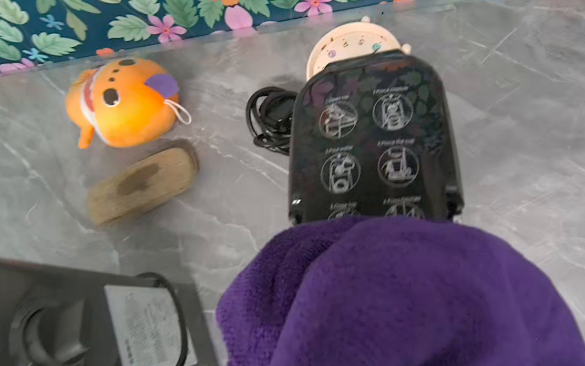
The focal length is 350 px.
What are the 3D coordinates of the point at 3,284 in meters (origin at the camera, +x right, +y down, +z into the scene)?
(-0.181, 0.060, 0.219)

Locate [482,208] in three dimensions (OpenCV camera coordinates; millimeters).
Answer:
(221, 29, 407)

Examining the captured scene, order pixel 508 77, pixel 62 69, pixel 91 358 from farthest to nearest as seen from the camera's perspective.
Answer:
pixel 62 69 > pixel 508 77 > pixel 91 358

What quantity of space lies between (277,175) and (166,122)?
0.554ft

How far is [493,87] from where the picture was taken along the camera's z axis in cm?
45.5

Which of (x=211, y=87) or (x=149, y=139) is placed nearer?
(x=149, y=139)

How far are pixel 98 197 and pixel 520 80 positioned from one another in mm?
576

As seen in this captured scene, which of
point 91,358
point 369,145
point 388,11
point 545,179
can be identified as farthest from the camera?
point 388,11

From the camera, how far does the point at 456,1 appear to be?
506 mm

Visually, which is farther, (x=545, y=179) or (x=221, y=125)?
(x=221, y=125)

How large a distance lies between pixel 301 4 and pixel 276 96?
6.16 inches

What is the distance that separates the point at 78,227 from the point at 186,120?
0.730 feet

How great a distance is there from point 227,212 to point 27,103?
44.7 centimetres

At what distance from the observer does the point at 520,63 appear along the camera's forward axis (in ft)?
1.500

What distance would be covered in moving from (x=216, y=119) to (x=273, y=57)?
123 millimetres

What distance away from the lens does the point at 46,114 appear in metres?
0.622

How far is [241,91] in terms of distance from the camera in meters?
0.542

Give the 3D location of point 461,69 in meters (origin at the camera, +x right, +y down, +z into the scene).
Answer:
(0.222, -0.137, 0.473)

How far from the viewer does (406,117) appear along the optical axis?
0.208 meters

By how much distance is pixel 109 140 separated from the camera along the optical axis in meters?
0.479

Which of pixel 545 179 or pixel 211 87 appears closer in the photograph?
pixel 545 179

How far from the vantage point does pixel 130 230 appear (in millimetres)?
510

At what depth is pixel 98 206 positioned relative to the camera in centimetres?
49.4
